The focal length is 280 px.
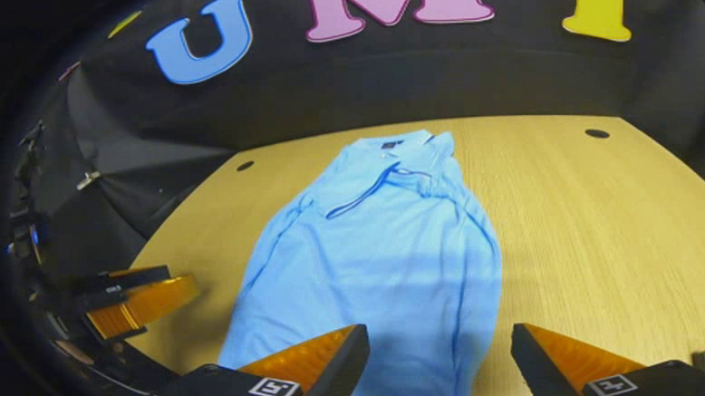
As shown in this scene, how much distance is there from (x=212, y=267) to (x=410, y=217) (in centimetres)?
37.1

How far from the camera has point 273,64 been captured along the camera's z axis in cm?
57.2

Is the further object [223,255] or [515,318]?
[223,255]

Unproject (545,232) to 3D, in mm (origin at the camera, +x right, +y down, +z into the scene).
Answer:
(235, 44, 276)

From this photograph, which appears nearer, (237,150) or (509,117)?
(509,117)

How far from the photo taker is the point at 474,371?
7.00 inches

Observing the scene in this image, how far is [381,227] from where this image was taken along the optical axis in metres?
0.385

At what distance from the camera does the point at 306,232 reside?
0.422 m

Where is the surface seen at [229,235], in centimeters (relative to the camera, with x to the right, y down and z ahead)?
(-25.5, 7.1, 50.0)

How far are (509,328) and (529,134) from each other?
1.593 feet

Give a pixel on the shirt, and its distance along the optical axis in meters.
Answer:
(381, 265), 0.324 meters

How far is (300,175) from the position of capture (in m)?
0.607

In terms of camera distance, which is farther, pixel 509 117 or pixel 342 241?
pixel 509 117

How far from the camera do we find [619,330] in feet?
0.433

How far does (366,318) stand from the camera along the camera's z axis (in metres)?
0.266

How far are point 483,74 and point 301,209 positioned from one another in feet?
1.673

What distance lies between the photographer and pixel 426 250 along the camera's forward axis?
319mm

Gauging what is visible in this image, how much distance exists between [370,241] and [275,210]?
229mm
